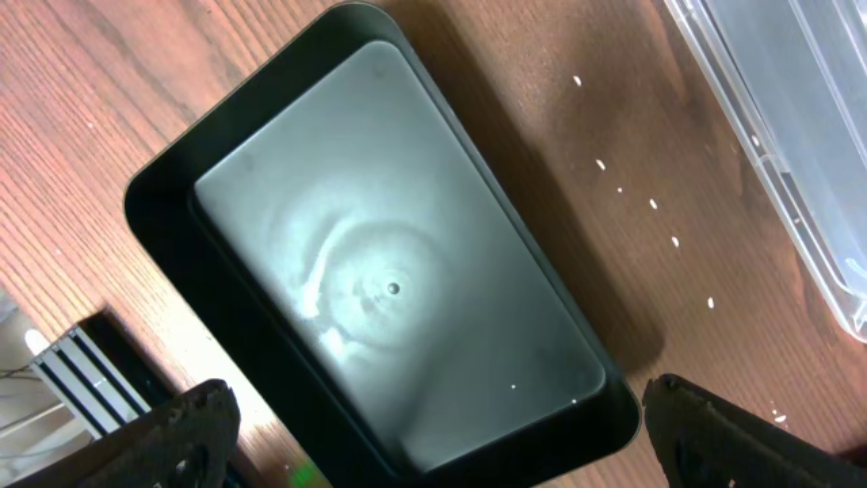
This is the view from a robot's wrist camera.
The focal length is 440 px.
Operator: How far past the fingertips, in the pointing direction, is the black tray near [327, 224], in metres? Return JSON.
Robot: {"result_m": 0.178}
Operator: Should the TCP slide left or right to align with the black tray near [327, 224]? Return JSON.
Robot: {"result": "left"}
